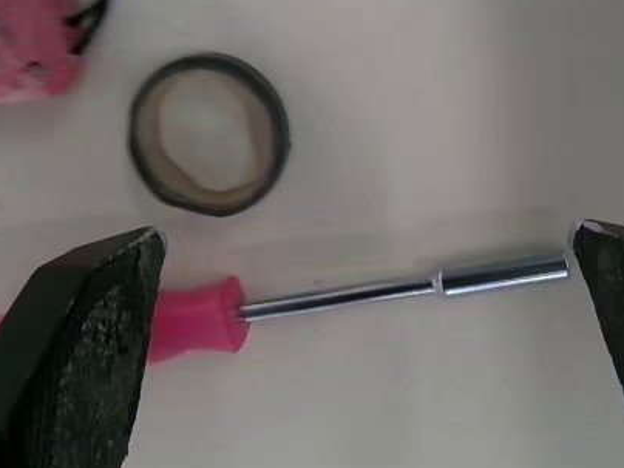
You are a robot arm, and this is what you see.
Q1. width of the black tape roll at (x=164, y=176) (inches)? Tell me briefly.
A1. Width-wise, the black tape roll at (x=164, y=176) comes in at 1.6 inches.

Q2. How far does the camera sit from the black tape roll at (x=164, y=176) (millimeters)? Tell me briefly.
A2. Along the camera's viewing axis, the black tape roll at (x=164, y=176) is 155 millimeters out.

